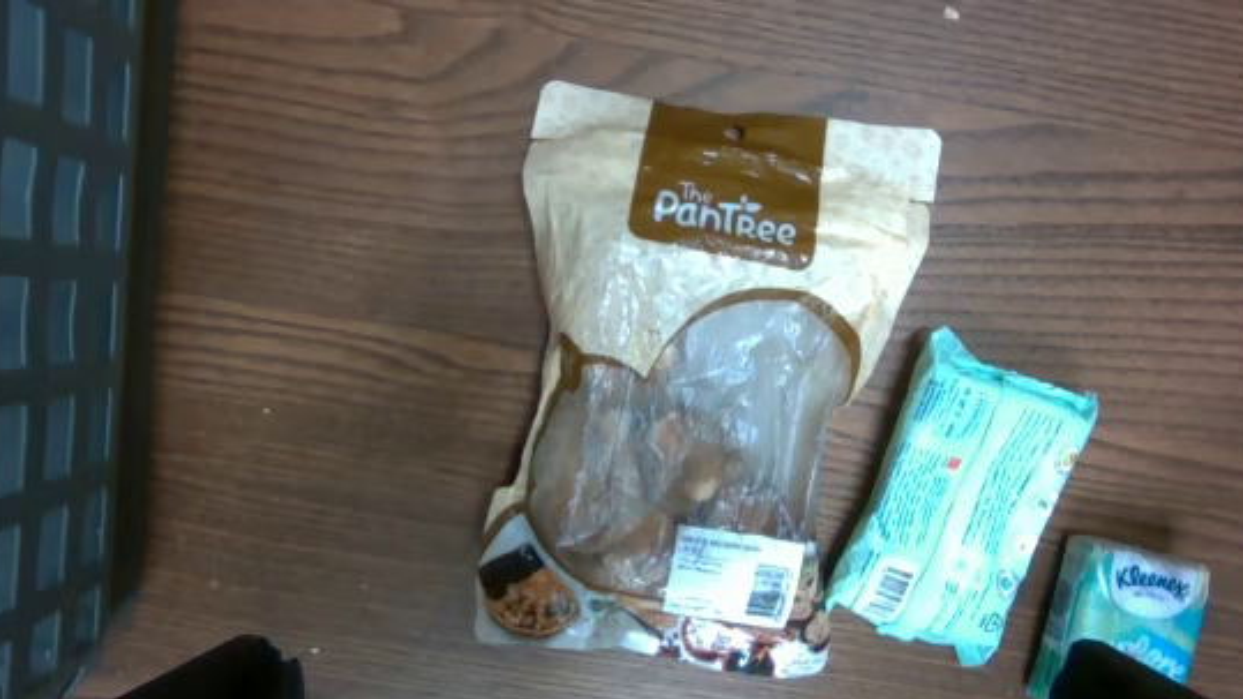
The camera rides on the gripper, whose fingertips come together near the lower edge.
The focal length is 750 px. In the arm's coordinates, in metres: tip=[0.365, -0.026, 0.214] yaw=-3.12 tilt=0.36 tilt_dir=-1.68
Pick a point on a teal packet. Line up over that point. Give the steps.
Teal packet: pixel (995, 427)
Spot straight below the gripper: (624, 452)
Gap right in the picture ≈ 0.144 m
Gap up in the picture ≈ 0.011 m
Picture right, in the arm's axes = (cos(yaw), sin(yaw)) = (cos(-3.12), sin(-3.12)) = (-1.000, -0.022)
Picture up, in the arm's axes = (-sin(yaw), cos(yaw)) = (0.022, -1.000)
Move = gap right × picture right + gap up × picture up = 0.144 × (-1.000, -0.022) + 0.011 × (0.022, -1.000) = (-0.144, -0.014) m
New position = tip + move = (0.365, -0.026) + (-0.144, -0.014) = (0.221, -0.040) m
Distance to move = √((-0.144)² + (-0.014)²) = 0.145 m
Lined up to begin with (within 0.02 m)? 0.145 ≥ 0.02, so no
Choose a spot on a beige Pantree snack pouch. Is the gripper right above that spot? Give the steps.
Beige Pantree snack pouch: pixel (732, 227)
Spot straight below the gripper: (624, 452)
Gap right in the picture ≈ 0.039 m
Gap up in the picture ≈ 0.085 m
Picture right, in the arm's axes = (cos(yaw), sin(yaw)) = (cos(-3.12), sin(-3.12)) = (-1.000, -0.022)
Picture up, in the arm's axes = (-sin(yaw), cos(yaw)) = (0.022, -1.000)
Move = gap right × picture right + gap up × picture up = 0.039 × (-1.000, -0.022) + 0.085 × (0.022, -1.000) = (-0.037, -0.086) m
New position = tip + move = (0.365, -0.026) + (-0.037, -0.086) = (0.328, -0.112) m
Distance to move = √((-0.037)² + (-0.086)²) = 0.094 m
Lined up (within 0.02 m)? 0.094 ≥ 0.02, so no
